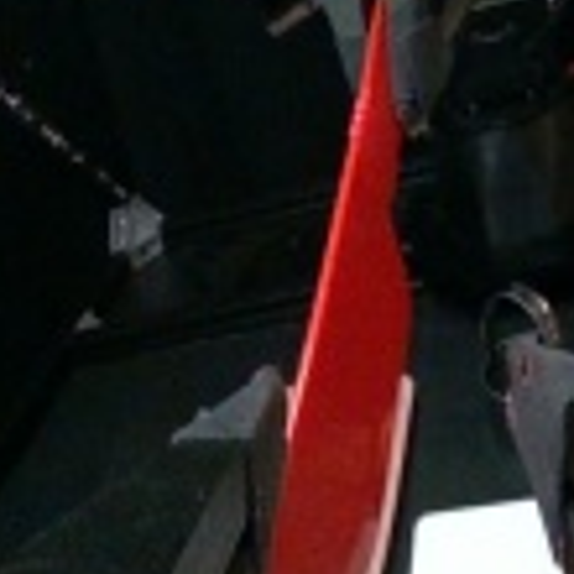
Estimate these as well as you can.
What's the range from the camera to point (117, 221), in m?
0.811m
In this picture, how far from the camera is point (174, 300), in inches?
29.1in
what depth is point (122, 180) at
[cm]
83.3cm
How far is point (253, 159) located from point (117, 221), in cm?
13.8cm
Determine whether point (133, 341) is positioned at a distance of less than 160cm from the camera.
yes
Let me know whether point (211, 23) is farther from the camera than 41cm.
yes
